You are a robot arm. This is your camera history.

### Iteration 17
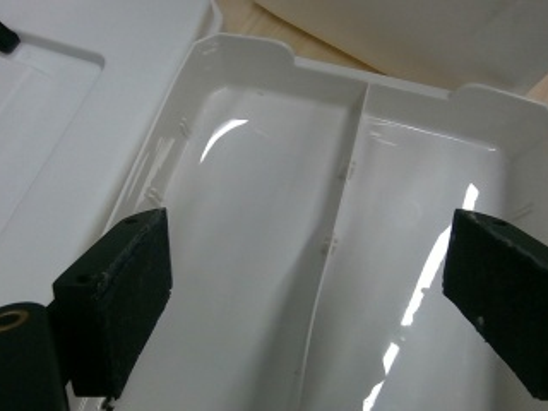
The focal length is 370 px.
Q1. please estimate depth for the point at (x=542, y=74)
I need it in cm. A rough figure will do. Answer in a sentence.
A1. Relative to the camera, the point at (x=542, y=74) sits at a depth of 15 cm.

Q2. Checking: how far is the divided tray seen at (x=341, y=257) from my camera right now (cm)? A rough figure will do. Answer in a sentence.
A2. Looking through the camera, the divided tray seen at (x=341, y=257) is about 17 cm away.

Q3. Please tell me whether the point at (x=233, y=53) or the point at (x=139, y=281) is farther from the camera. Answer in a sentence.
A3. Ranking the point at (x=233, y=53) and the point at (x=139, y=281) by depth, the farther comes out as the point at (x=233, y=53).


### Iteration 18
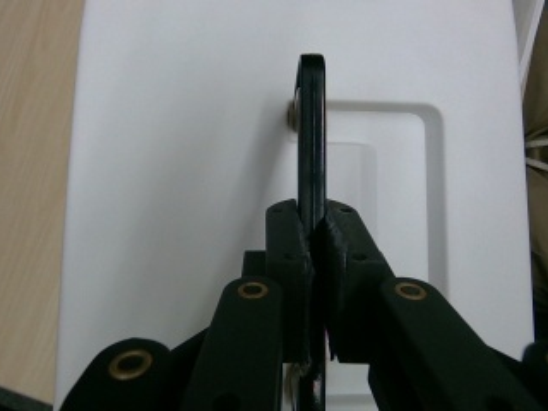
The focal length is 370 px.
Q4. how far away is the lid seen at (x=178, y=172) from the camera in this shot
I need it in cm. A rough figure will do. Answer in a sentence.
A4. The depth at the lid seen at (x=178, y=172) is 16 cm.

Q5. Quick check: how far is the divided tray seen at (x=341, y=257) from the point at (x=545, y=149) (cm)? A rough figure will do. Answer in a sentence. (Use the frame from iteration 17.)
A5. The distance separating the divided tray seen at (x=341, y=257) and the point at (x=545, y=149) is roughly 11 cm.

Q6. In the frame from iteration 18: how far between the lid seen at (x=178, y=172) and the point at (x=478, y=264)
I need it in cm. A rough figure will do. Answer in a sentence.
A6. Going straight from the lid seen at (x=178, y=172) to the point at (x=478, y=264) covers 15 cm.

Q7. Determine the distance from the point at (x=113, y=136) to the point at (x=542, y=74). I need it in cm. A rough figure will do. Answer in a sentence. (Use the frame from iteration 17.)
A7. The Euclidean distance from the point at (x=113, y=136) to the point at (x=542, y=74) measures 18 cm.

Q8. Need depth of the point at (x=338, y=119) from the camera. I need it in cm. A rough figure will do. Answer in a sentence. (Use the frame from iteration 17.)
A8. The point at (x=338, y=119) appears at a camera distance of 20 cm.

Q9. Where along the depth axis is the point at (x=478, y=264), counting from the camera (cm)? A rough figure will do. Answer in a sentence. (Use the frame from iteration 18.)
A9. Relative to the camera, the point at (x=478, y=264) sits at a depth of 17 cm.

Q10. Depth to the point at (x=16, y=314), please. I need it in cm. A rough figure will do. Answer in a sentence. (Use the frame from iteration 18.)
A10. The point at (x=16, y=314) appears at a camera distance of 35 cm.

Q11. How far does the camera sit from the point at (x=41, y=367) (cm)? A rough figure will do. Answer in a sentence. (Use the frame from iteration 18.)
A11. The image puts the point at (x=41, y=367) at a depth of 34 cm.

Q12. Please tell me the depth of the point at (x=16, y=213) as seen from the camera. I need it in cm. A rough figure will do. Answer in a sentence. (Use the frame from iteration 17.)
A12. The distance from the camera to the point at (x=16, y=213) comes out to 15 cm.

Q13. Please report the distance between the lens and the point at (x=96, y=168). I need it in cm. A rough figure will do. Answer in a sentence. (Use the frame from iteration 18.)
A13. The estimated depth of the point at (x=96, y=168) from the camera is 16 cm.

